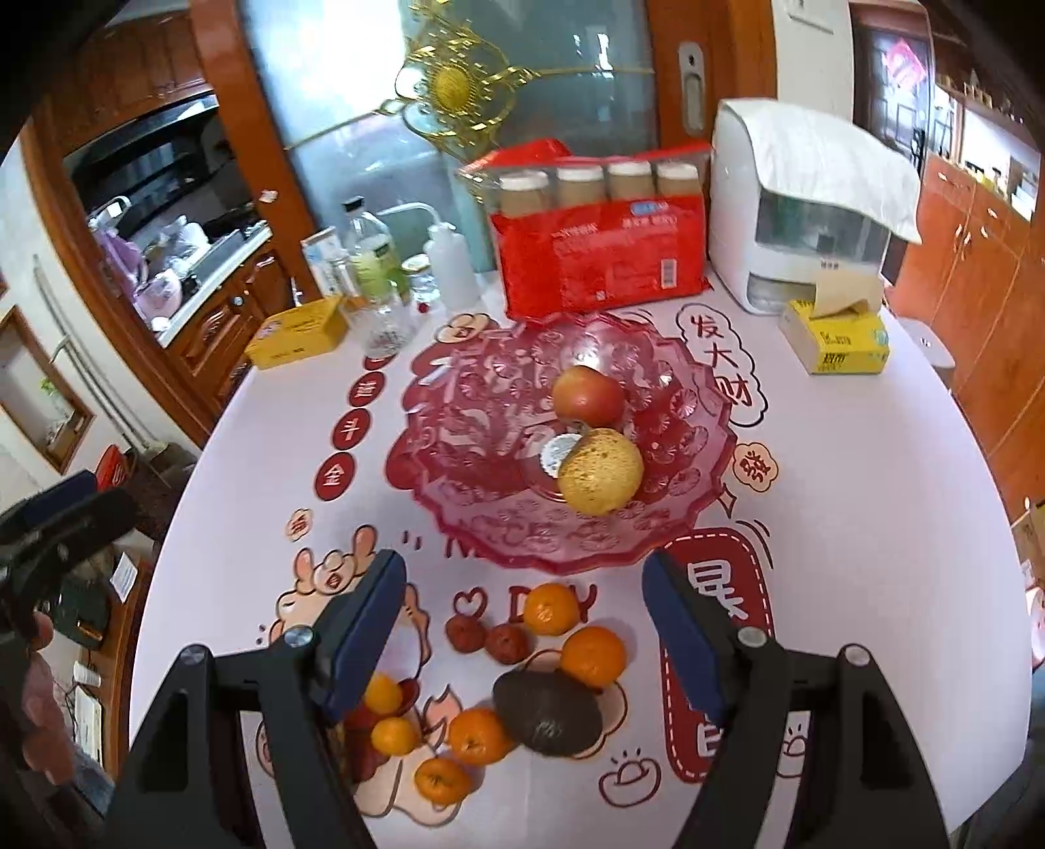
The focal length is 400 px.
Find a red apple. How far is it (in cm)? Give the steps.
Pixel: (586, 396)
Endpoints: (552, 386), (624, 406)
Size in pixels = sqrt((624 - 552)^2 + (406 - 386)^2) = 75 px
Real size ≈ 6.7 cm
Depth = focal length * real size / size in pixels = 400 * 6.7 / 75 = 35.7 cm
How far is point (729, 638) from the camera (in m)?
0.07
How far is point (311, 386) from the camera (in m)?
0.52
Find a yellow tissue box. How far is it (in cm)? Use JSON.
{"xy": [847, 343], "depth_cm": 34.8}
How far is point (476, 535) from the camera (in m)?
0.27
